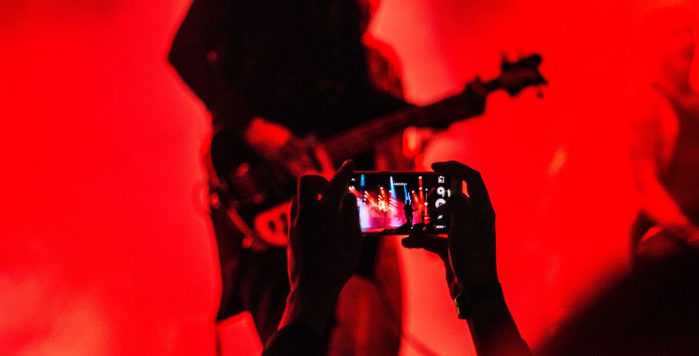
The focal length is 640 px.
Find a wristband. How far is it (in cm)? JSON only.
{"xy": [476, 297], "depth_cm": 87.2}
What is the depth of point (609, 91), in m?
1.603
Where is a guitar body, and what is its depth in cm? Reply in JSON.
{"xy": [252, 189], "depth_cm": 162.7}
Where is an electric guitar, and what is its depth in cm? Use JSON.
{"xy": [272, 192], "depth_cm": 161.6}
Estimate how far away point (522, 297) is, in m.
1.544
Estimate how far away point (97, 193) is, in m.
1.638
